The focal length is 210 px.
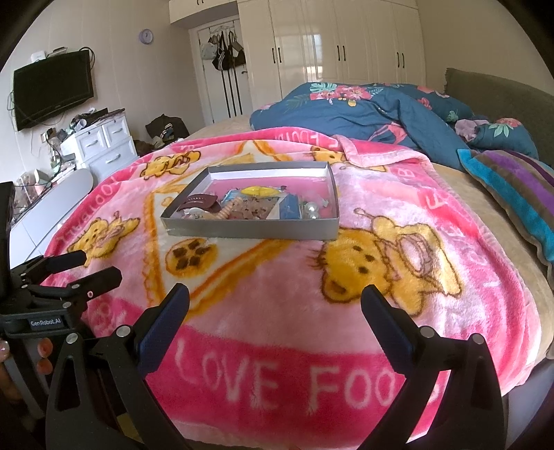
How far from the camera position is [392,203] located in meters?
0.362

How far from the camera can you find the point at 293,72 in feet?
6.969

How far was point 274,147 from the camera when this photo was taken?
24.92 inches

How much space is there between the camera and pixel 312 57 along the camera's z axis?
195.7 centimetres

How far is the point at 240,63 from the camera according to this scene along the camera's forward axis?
2496 mm

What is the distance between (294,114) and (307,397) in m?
0.749

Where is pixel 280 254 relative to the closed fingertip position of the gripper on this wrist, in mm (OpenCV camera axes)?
(6, 2, 169)

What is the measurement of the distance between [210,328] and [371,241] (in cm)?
25.0

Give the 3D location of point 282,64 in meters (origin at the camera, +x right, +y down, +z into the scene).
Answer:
(0.091, -2.029, 2.069)

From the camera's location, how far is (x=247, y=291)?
0.815 ft

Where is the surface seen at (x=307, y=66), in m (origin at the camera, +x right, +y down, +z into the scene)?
(0.402, -1.982, 2.053)

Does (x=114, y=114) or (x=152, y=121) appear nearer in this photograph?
(x=114, y=114)

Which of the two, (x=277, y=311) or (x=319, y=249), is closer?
(x=277, y=311)

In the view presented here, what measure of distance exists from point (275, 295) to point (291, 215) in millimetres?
118

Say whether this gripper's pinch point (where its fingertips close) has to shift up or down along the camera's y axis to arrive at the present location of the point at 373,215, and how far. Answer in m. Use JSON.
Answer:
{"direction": "up", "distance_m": 0.058}

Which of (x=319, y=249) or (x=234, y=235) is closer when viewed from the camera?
(x=319, y=249)

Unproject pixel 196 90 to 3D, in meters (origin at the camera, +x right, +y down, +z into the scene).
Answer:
(-1.278, -2.232, 2.765)

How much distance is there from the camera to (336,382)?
0.151m

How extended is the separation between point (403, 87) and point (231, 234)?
1.228 metres

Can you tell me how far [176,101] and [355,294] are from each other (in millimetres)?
3134

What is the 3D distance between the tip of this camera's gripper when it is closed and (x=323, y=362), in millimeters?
109

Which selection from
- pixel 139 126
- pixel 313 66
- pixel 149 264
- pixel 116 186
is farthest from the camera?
pixel 313 66

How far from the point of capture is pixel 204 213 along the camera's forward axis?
0.357m

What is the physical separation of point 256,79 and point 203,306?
9.268 ft

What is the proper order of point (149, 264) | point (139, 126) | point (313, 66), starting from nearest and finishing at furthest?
point (149, 264), point (139, 126), point (313, 66)

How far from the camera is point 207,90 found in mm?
2842

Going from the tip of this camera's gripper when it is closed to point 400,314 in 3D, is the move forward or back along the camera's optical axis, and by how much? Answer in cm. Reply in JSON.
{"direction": "back", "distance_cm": 5.3}
